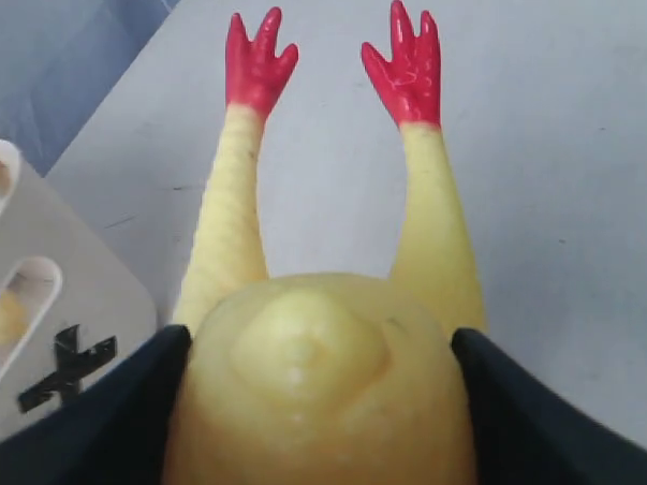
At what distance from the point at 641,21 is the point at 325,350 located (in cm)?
41.9

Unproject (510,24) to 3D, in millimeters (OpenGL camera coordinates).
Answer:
(154, 181, -436)

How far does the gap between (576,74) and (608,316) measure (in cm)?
19.3

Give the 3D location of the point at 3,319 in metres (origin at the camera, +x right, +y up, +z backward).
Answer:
(-0.184, -0.044, -0.307)

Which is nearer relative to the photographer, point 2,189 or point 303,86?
point 2,189

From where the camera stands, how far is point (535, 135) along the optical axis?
1.174 feet

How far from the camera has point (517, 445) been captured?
84mm

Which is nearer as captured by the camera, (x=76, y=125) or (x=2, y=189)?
(x=2, y=189)

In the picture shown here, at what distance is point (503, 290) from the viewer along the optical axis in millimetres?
300

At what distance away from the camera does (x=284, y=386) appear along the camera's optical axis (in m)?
0.088

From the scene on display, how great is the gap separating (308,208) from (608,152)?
0.651 ft

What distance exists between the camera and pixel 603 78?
36.9 centimetres

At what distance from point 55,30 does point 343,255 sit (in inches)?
21.52

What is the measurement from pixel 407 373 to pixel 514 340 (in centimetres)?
20.5

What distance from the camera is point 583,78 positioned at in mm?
375

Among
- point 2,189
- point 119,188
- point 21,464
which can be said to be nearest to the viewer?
point 21,464

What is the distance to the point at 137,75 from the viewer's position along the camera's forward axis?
1.997 ft

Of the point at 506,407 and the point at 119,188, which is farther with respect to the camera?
the point at 119,188

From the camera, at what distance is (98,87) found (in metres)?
0.724

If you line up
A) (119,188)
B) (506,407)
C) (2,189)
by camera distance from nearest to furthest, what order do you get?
1. (506,407)
2. (2,189)
3. (119,188)

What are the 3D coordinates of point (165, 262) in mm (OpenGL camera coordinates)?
(-120, -15, -403)

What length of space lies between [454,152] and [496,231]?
0.248 feet

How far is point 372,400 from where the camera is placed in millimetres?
90
